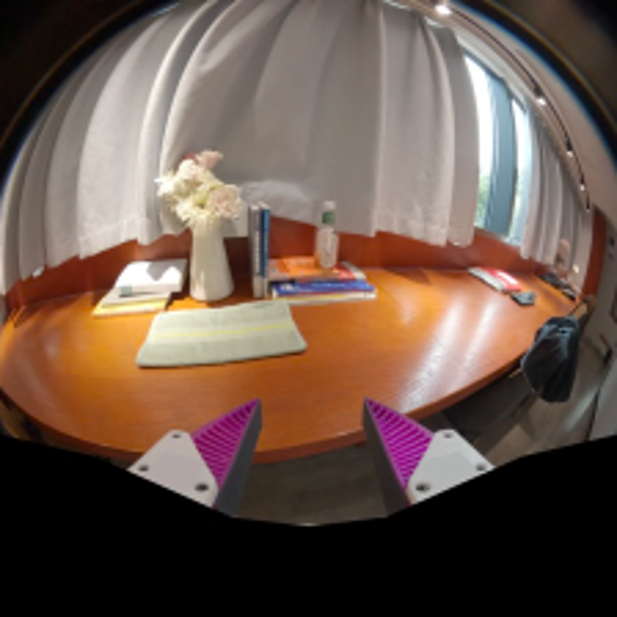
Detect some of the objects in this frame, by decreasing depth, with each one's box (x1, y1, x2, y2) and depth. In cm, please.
- blue book: [273, 281, 375, 297]; 65.8 cm
- clear plastic bottle: [314, 201, 339, 270]; 65.6 cm
- white book: [113, 259, 187, 297]; 60.6 cm
- white vase: [190, 223, 234, 300]; 59.5 cm
- yellow book: [91, 297, 171, 317]; 54.5 cm
- upright book: [248, 204, 264, 297]; 54.2 cm
- white book: [99, 289, 171, 306]; 54.1 cm
- folded green cloth: [138, 300, 306, 366]; 51.8 cm
- white flower bouquet: [154, 151, 242, 231]; 46.0 cm

